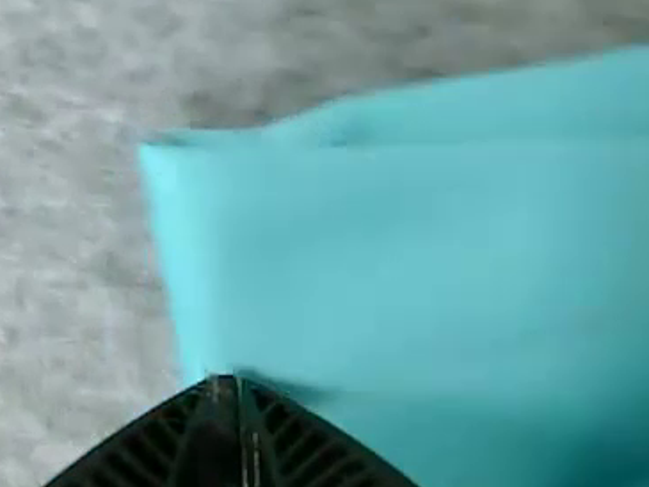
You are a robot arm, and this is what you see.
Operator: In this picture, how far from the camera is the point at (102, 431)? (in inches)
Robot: 5.9 inches.
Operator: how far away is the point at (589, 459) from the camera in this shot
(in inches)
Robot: 5.5 inches.
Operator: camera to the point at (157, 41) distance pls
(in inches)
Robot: 5.2 inches.
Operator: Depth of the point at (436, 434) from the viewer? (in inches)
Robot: 5.3 inches.
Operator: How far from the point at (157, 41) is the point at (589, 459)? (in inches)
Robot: 3.9 inches.
